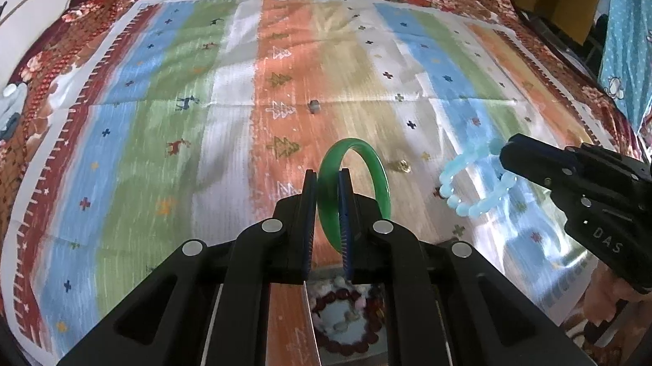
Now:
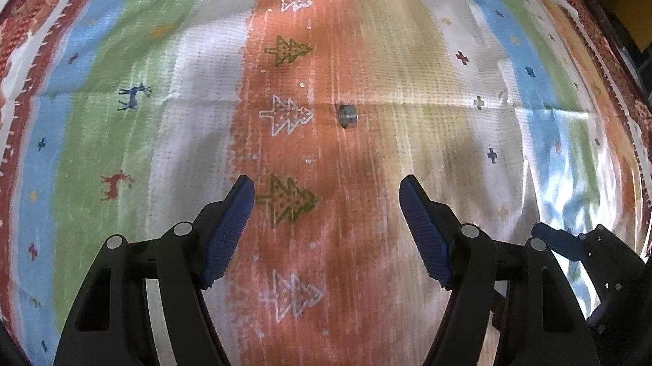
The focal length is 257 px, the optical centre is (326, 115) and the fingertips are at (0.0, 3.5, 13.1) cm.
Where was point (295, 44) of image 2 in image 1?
[282, 76]
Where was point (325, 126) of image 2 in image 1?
[302, 114]
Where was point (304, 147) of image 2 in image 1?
[291, 123]
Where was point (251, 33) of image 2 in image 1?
[256, 71]
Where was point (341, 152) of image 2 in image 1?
[312, 125]
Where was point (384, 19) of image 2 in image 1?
[335, 60]
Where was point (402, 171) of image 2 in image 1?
[348, 133]
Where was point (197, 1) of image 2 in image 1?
[219, 54]
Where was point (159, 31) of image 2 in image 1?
[197, 70]
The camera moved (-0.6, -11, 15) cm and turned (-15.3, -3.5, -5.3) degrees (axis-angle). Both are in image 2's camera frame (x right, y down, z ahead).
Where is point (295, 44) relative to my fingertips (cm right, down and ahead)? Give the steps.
Match in image 1: (282, 76)
Lens distortion: small
Without the rotation = (282, 76) rotated by (15.3, 3.5, 5.3) degrees = (303, -2)
Disparity in y = -2 - 44 = -46 px
Pixels from centre = -2 - 115 = -117 px
Depth = (focal length * move down - pixels from centre * move ahead) / disparity = (257 * (-11) - (-117) * 15) / (-46) = (-2827 - (-1755)) / (-46) = -1072 / (-46) = 23.3 cm
Right of the camera ≈ -2.9 cm
Down from the camera ≈ -6.7 cm
Offset = (right, down, depth) - fingertips = (-2.9, -6.7, 23.3) - (0.0, 3.5, 13.1) = (-2.9, -10.2, 10.2) cm
Would the fingertips close on that exact spot? no
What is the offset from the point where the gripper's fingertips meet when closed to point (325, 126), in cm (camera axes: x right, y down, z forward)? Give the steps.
Match in image 1: (302, 114)
Lens distortion: small
Without the rotation = (302, 114) rotated by (15.3, 3.5, 5.3) degrees = (321, 42)
Disparity in y = 42 - 126 = -84 px
Pixels from centre = 42 - 115 = -73 px
Depth = (focal length * move down - pixels from centre * move ahead) / disparity = (257 * (-11) - (-73) * 15) / (-84) = (-2827 - (-1095)) / (-84) = -1732 / (-84) = 20.6 cm
Right of the camera = (x - centre x) * depth / focal length = (325 - 326) * 20.6 / 257 = -0.1 cm
Down from the camera = (y - centre y) * depth / focal length = (126 - 115) * 20.6 / 257 = 0.9 cm
Offset = (right, down, depth) - fingertips = (-0.1, 0.9, 20.6) - (0.0, 3.5, 13.1) = (-0.1, -2.6, 7.5) cm
Would the fingertips close on that exact spot? no
